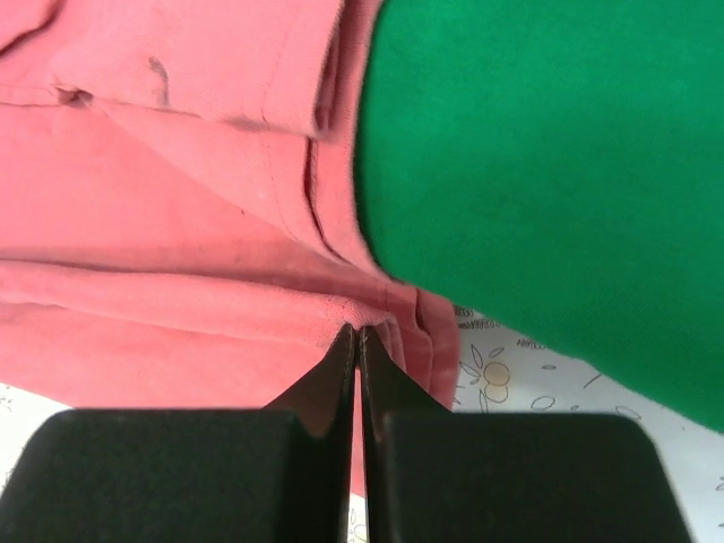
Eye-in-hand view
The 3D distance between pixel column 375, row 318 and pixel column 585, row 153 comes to nine centimetres.
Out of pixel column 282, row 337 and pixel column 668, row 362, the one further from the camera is pixel column 282, row 337.
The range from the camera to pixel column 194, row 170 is fifteen centimetres.
